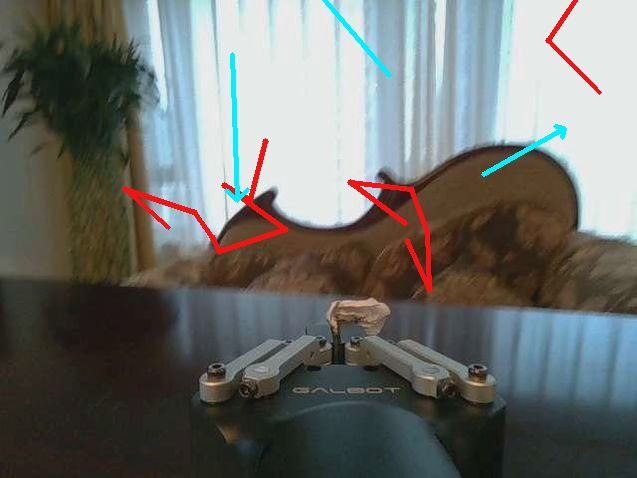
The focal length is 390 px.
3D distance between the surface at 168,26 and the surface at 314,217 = 5ft.
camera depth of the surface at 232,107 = 8ft.
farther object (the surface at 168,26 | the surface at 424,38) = The surface at 168,26.
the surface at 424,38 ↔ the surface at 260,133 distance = 4ft.
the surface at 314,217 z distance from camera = 8ft.
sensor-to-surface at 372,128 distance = 8ft.
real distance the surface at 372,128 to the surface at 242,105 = 3ft.
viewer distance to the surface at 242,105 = 8ft.
